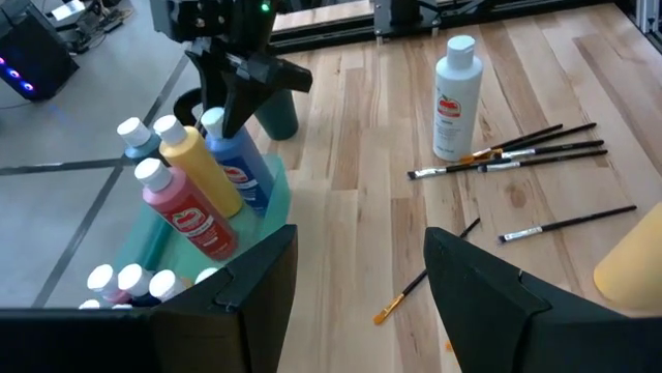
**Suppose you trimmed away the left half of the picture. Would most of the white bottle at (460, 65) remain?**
Yes

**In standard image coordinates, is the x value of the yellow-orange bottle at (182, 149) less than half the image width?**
Yes

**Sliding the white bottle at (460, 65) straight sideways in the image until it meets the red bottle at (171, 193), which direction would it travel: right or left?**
Left

